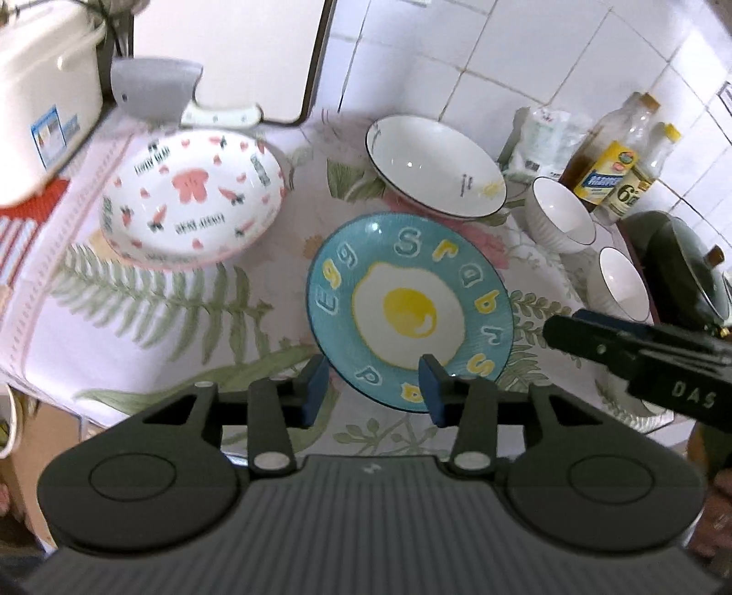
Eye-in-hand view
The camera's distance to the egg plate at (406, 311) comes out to 32.8 cm.
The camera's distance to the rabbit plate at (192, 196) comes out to 33.2 cm.
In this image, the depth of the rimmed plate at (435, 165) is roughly 46.6 cm.
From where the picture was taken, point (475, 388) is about 9.4 cm away.
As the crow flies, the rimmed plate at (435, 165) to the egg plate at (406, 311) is 24.7 cm.
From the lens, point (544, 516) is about 4.2 cm away.
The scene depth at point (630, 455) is 5.0 cm.
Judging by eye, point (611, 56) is 32.5 cm from the camera.
